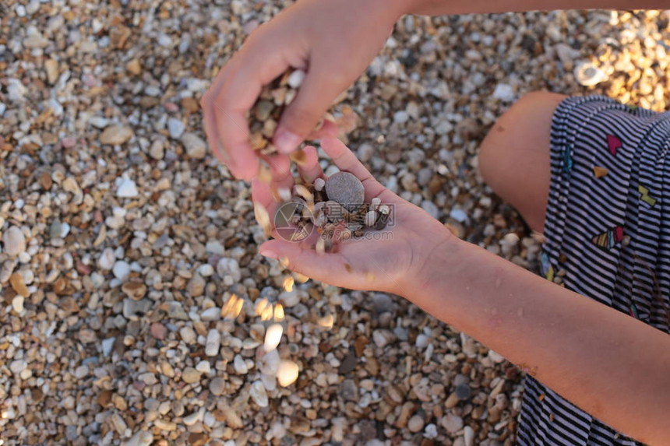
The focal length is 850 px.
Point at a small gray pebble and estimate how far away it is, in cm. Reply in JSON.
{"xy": [345, 190], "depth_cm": 57.4}
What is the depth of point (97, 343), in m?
0.640
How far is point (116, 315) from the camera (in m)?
0.649
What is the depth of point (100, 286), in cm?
65.6
